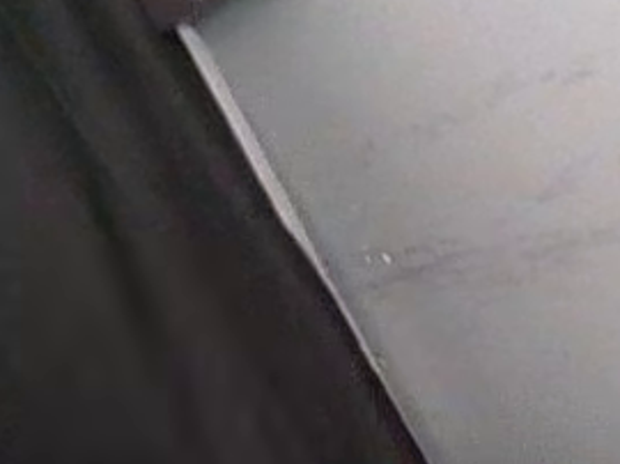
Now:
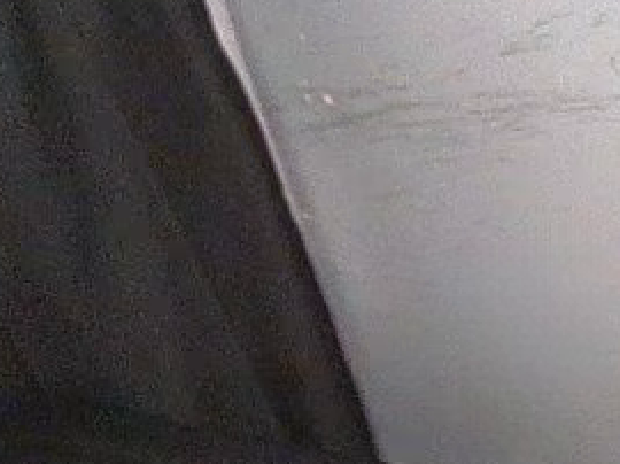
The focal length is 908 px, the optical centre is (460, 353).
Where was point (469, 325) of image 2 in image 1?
[549, 444]
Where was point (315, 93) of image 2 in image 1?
[375, 254]
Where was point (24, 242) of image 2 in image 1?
[131, 431]
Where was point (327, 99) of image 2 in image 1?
[386, 259]
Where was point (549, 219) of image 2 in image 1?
[609, 339]
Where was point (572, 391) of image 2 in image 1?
out of view
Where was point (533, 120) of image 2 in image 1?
[578, 253]
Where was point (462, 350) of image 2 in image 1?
out of view
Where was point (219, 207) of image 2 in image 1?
[300, 369]
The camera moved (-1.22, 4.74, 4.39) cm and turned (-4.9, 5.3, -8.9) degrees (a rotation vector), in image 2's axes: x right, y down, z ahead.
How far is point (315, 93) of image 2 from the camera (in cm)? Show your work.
Same point in image 1: (375, 254)
Lens distortion: small
Corrected for the turn = (375, 254) rotated by (4.9, -5.3, 8.9) degrees = (311, 154)
Disparity in y = 154 - 93 = 61 px
Pixels from centre = 154 - 353 = -199 px
Depth = (focal length · move down - pixels from centre · move ahead) / disparity = (908 · 4.74 - (-199) · 4.39) / 61 = (4303.92 - (-873.61)) / 61 = 5177.53 / 61 = 84.9 cm
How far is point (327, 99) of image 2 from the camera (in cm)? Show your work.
Same point in image 1: (386, 259)
Lens distortion: small
Corrected for the turn = (386, 259) rotated by (4.9, -5.3, 8.9) degrees = (321, 161)
Disparity in y = 161 - 99 = 62 px
Pixels from centre = 161 - 353 = -192 px
Depth = (focal length · move down - pixels from centre · move ahead) / disparity = (908 · 4.74 - (-192) · 4.39) / 62 = (4303.92 - (-842.88)) / 62 = 5146.8 / 62 = 83.0 cm
